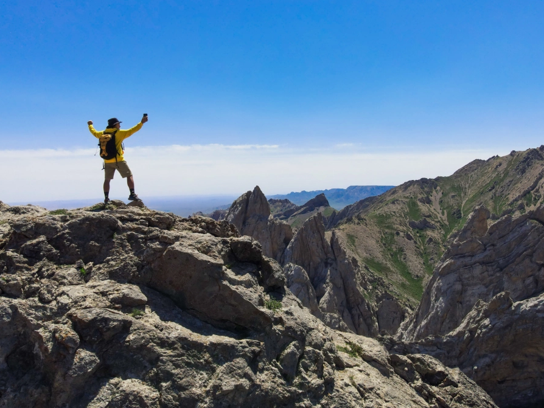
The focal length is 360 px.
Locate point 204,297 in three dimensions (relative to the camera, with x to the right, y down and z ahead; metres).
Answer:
(-2.25, 3.15, 12.46)

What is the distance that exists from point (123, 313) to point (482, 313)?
29559 mm

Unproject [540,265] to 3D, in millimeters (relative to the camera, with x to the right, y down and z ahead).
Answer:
(31322, 7164, 41802)

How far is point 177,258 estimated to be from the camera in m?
12.6

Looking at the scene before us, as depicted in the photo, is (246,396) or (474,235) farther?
(474,235)

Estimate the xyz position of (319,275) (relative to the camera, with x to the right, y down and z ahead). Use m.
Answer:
(9.16, 13.84, 70.61)

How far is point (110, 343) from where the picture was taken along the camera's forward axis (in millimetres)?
10007

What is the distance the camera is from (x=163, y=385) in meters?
9.79

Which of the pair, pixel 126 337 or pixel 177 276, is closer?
pixel 126 337

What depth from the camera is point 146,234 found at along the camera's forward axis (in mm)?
13113

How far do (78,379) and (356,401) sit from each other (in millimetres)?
8612

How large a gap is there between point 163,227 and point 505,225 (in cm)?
5096

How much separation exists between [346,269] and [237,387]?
62384 mm

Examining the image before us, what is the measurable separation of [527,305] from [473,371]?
6698 millimetres

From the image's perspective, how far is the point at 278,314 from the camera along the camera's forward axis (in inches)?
524

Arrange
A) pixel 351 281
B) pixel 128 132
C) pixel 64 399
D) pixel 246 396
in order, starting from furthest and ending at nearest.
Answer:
pixel 351 281 > pixel 128 132 > pixel 246 396 > pixel 64 399

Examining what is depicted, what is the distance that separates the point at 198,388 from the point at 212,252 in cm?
460

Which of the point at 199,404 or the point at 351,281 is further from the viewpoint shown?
the point at 351,281

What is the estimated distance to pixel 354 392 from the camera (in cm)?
1279

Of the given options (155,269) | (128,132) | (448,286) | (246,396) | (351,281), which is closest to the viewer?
(246,396)

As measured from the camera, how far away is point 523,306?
28.0 metres

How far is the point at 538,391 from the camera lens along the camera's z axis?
26367 mm

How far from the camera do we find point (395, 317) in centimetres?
6829
